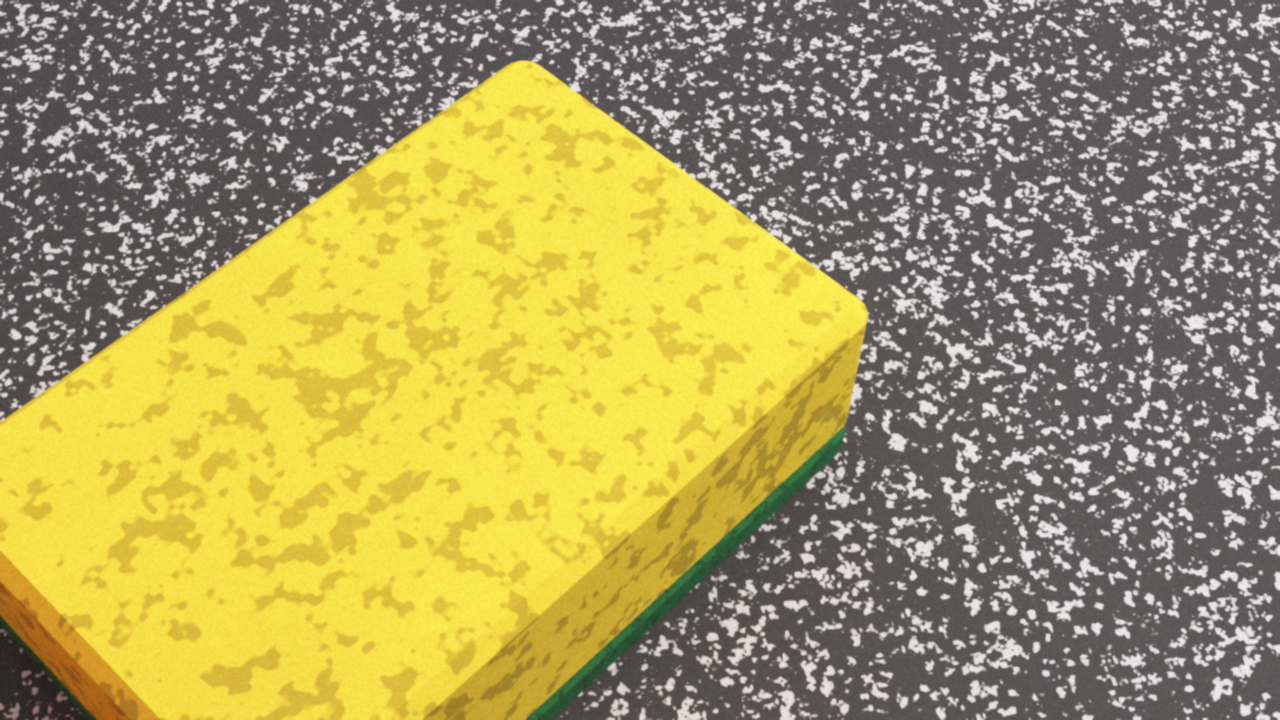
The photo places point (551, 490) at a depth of 21.3 centimeters.
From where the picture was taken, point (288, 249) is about 23.3 centimeters away.
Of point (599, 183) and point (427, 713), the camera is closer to point (427, 713).
